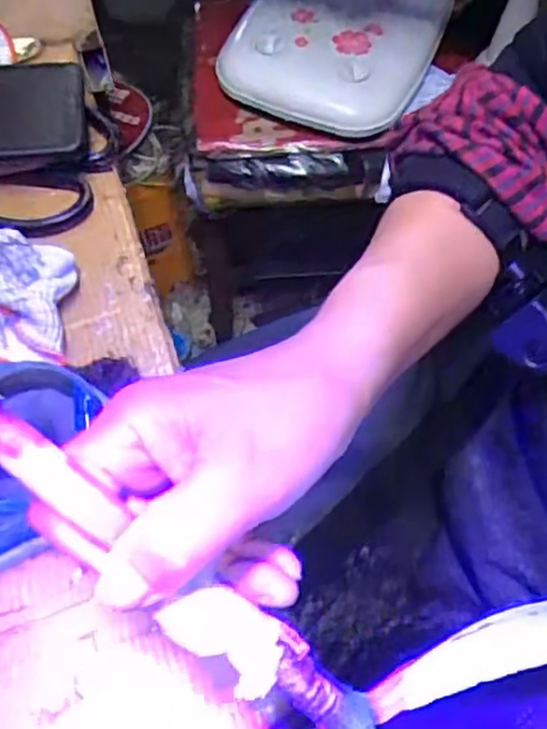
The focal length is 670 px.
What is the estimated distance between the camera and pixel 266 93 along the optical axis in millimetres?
666

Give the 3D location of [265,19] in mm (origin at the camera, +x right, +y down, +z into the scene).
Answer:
(-9, -374, 702)

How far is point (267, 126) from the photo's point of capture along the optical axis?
2.248 ft

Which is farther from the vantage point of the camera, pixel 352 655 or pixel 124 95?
pixel 124 95

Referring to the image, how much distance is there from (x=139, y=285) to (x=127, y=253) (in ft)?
0.084

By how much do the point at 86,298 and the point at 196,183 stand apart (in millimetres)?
351

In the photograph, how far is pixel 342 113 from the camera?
0.663 metres

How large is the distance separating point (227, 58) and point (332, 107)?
126 mm

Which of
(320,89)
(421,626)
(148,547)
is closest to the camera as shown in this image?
(148,547)

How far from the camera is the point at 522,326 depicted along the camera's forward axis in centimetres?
29.1

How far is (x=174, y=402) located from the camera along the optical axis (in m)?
0.209

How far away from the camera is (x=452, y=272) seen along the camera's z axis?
0.285 m

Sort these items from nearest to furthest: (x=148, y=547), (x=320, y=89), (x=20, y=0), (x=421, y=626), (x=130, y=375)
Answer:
(x=148, y=547) → (x=130, y=375) → (x=20, y=0) → (x=421, y=626) → (x=320, y=89)

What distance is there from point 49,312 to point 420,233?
7.80 inches

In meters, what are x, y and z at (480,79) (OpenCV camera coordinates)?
(0.098, -0.135, 0.305)

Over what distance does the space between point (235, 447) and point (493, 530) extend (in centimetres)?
26.6

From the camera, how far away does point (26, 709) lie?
295mm

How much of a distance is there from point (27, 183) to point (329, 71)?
1.223 feet

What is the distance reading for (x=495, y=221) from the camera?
0.975 feet

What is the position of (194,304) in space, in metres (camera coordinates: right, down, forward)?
(-0.136, -0.107, 1.158)

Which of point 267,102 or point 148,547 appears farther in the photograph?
point 267,102

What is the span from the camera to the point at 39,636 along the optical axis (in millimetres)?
305
